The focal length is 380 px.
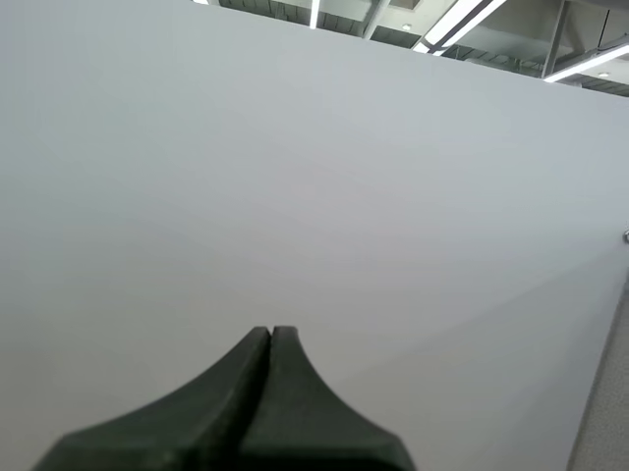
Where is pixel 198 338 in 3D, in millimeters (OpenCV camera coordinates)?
(-144, 120, 460)

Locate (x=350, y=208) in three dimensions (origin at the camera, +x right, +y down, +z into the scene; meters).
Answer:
(0.039, -0.036, 0.443)

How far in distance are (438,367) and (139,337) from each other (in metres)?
0.373

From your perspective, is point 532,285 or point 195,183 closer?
point 195,183

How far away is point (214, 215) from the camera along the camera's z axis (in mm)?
436

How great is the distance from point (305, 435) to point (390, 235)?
0.407m

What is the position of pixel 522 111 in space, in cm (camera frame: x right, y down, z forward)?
(23.7, -14.8, 43.6)

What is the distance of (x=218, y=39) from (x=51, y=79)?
186 millimetres

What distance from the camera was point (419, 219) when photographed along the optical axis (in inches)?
17.72

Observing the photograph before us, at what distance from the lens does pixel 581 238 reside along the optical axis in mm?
465

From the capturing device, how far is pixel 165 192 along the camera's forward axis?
0.430 meters

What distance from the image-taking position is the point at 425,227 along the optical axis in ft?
1.483

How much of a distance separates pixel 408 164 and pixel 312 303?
199 millimetres

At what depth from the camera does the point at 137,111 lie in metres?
0.416

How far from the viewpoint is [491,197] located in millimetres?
451

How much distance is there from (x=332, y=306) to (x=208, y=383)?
39.1cm

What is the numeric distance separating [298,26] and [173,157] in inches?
7.78

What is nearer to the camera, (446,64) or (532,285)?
(446,64)

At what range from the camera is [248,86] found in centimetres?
41.6

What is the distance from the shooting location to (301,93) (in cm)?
41.9
